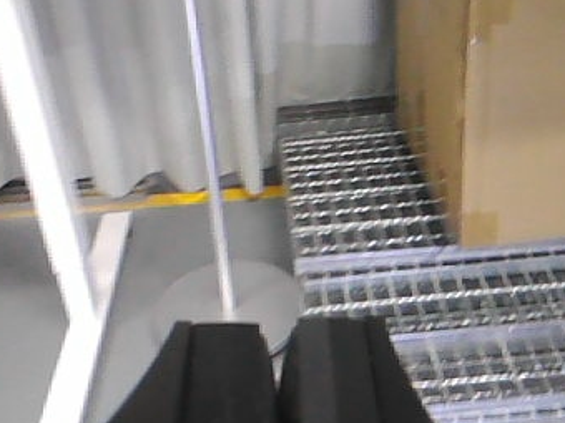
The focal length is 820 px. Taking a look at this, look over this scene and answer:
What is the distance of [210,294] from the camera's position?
1.50 m

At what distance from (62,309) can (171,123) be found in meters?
0.45

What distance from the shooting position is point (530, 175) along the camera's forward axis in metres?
1.18

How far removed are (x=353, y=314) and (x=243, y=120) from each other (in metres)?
0.61

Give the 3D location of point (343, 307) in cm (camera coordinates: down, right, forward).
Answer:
(14.2, 9.0, 122.0)

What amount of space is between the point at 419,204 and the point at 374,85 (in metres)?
0.52

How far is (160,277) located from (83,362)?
27.4 cm

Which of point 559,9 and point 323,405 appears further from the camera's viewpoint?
point 559,9

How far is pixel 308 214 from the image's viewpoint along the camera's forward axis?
1.36 m

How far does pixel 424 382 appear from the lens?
1115mm

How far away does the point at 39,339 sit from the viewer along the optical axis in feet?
4.80

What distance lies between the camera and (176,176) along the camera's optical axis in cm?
181.2

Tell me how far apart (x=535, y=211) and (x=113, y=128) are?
3.027 feet

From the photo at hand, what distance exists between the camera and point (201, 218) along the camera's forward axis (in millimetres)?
1741

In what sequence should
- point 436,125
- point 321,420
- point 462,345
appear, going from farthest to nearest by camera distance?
point 436,125, point 462,345, point 321,420

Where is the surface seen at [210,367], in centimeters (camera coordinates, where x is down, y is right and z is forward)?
(2.1, -1.0, 11.4)

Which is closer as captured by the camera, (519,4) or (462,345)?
(519,4)

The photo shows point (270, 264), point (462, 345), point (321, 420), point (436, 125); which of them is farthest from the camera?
point (270, 264)

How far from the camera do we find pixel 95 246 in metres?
1.63

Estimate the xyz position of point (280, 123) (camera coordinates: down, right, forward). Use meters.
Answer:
(-0.195, -0.005, 1.800)

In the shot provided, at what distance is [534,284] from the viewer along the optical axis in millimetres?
1228

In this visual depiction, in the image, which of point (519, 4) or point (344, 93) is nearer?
point (519, 4)

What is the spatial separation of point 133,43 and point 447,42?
0.77 meters
